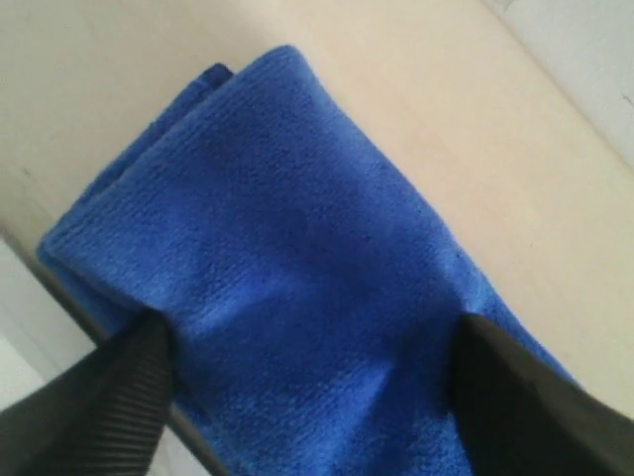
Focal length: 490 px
Q1. Does the cloth located at (298,249) fall at a range of less than 4 cm from the camera? Return a boolean.
A1. false

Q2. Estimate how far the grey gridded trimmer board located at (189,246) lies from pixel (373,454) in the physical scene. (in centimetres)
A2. can't see any grey gridded trimmer board

